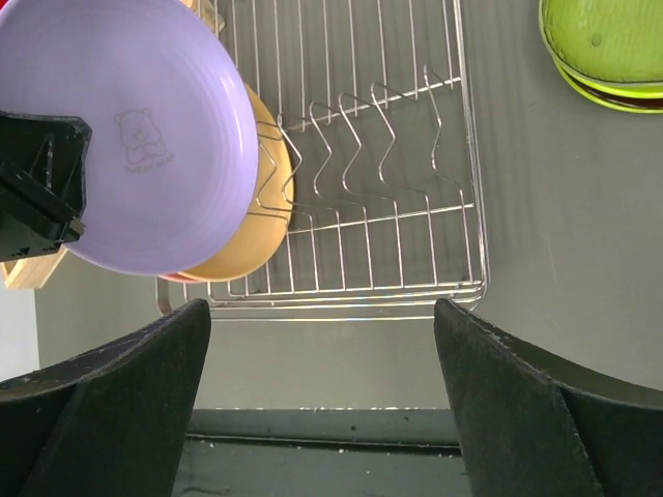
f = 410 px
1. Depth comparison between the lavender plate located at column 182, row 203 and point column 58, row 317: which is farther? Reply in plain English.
That would be point column 58, row 317.
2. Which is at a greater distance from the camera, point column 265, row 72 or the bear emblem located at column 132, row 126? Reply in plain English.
That would be point column 265, row 72.
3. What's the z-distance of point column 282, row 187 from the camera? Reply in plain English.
About 42 cm.
